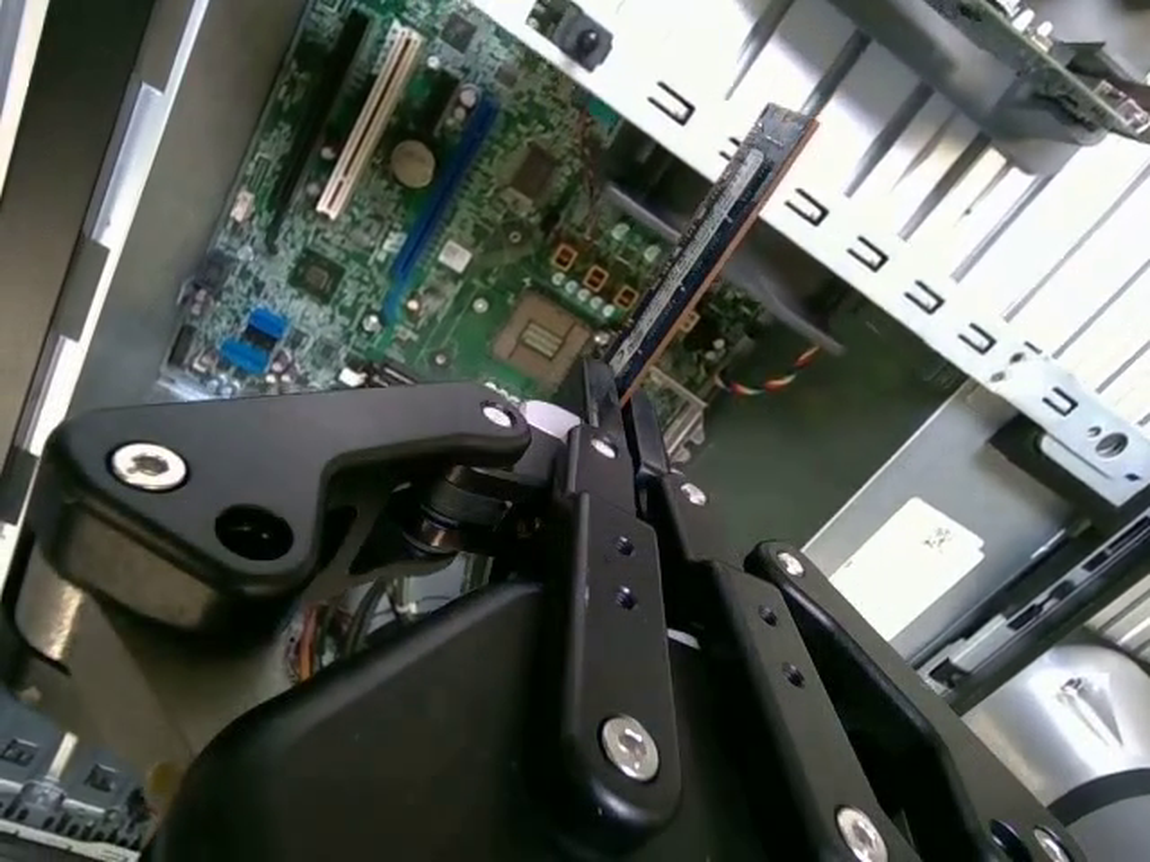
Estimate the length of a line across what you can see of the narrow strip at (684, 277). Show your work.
Real size ~ 6.1 cm
Endpoints: (616, 383), (793, 111)
Apparent size = sqrt((793 - 616)**2 + (383 - 111)**2) = 325 px
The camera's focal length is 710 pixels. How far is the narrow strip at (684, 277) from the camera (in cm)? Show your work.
Distance from the camera = focal length * real size / apparent size = 710 * 6.1 / 325 = 13.3 cm
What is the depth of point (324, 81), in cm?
30.8
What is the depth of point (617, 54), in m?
0.167
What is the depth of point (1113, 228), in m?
0.357
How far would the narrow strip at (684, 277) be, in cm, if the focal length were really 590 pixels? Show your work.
Distance from the camera = focal length * real size / apparent size = 590 * 6.1 / 325 = 11.1 cm
